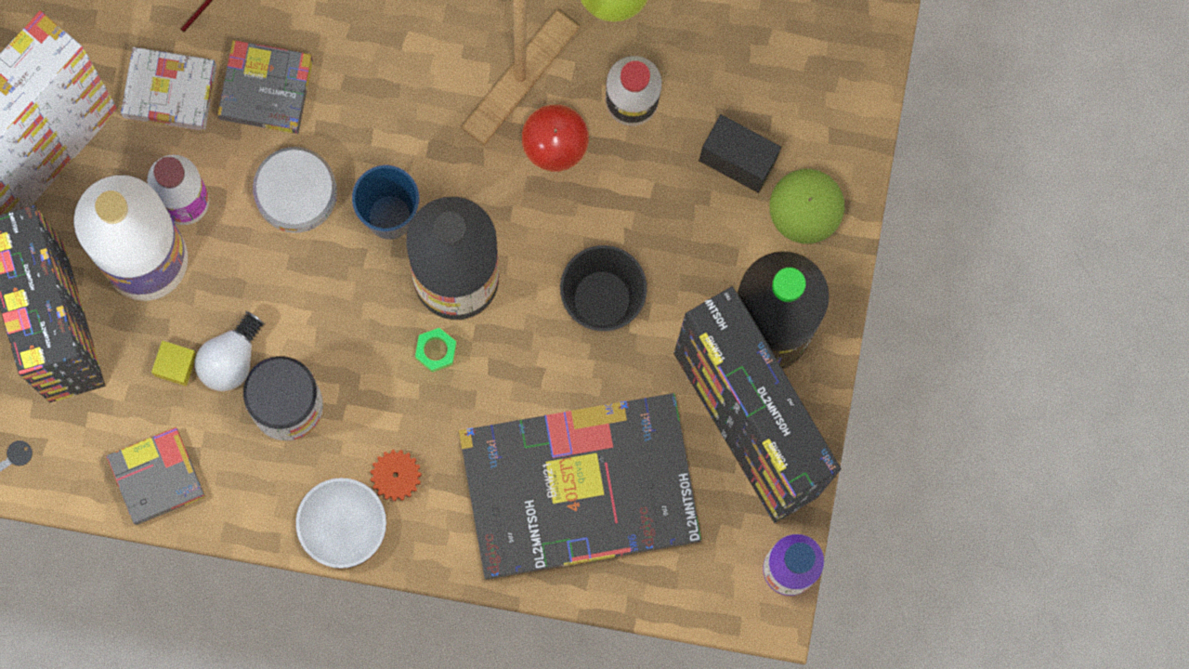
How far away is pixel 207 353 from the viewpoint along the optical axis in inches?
145.14

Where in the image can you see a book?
[580,486]

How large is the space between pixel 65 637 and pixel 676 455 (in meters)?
1.08

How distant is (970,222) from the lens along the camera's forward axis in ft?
14.94

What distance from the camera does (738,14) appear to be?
3.80 meters

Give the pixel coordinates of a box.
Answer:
(168, 88)

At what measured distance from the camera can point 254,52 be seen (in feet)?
12.31

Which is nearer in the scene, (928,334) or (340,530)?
(340,530)

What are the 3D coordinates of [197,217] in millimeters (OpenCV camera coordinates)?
(-408, -120, 3743)

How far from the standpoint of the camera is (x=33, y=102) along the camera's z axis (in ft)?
11.39

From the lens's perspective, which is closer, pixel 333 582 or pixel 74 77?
pixel 74 77

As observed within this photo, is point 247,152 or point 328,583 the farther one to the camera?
point 328,583

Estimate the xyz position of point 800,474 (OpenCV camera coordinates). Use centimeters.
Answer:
(19.4, 13.2, 343.6)

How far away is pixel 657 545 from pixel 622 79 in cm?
47.3

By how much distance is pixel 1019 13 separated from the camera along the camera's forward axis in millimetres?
4591

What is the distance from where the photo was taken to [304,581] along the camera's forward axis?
14.687 ft

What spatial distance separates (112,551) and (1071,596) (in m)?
1.18

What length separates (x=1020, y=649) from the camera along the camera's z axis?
4480 millimetres

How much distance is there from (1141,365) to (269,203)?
4.287 ft
